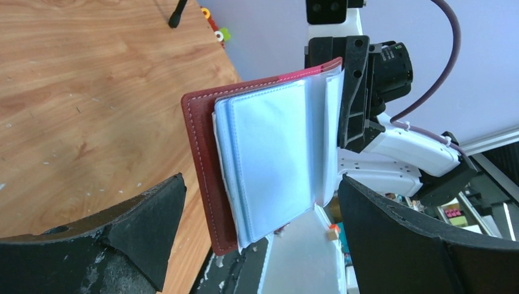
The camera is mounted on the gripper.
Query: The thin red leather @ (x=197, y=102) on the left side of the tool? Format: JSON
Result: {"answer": true}
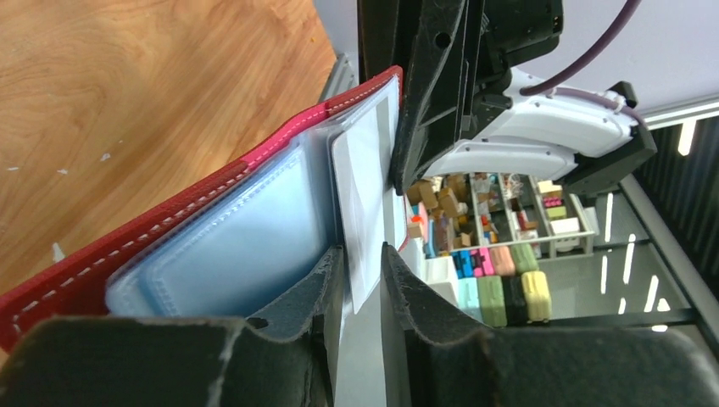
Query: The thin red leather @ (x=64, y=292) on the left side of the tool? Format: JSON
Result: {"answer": true}
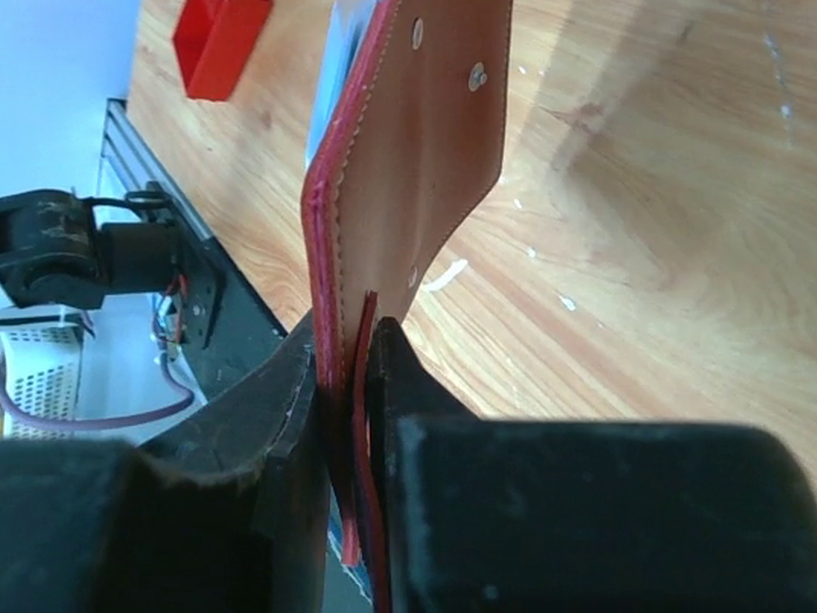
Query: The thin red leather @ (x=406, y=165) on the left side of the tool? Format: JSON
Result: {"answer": false}
